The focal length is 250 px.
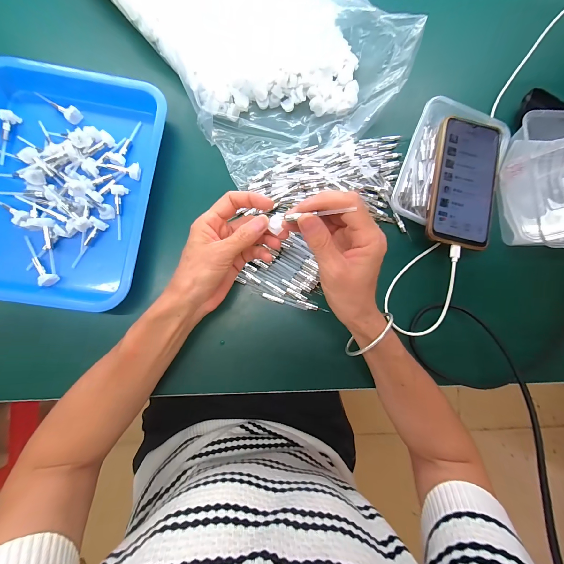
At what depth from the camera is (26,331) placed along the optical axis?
0.382m

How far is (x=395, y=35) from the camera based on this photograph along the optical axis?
1.039 ft

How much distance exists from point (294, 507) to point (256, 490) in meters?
0.041

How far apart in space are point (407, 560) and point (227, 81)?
0.549 meters

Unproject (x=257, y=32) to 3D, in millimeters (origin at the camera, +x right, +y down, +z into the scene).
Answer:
(-34, -345, 351)

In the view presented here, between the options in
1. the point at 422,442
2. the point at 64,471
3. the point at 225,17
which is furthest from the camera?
the point at 225,17

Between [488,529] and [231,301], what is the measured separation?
0.320 meters

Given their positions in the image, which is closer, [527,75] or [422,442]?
[422,442]

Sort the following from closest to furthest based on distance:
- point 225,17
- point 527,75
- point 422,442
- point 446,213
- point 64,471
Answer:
point 64,471, point 422,442, point 446,213, point 225,17, point 527,75

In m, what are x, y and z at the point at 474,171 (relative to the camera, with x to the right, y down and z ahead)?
(0.243, -0.140, 0.321)

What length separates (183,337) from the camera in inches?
10.54

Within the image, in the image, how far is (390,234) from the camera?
1.140 ft

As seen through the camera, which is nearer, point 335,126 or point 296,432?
point 335,126

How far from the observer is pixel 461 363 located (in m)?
0.337

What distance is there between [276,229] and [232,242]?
4.6 cm

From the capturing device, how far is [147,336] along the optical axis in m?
0.242

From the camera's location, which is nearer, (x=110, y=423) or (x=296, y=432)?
(x=110, y=423)

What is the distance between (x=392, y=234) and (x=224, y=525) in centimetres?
36.3

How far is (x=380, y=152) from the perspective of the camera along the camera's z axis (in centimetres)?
35.1

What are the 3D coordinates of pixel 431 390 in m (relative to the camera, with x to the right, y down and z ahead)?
(0.162, 0.117, 0.275)

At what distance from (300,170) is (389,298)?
204 mm

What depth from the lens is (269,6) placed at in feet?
1.176

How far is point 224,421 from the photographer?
41.2 centimetres
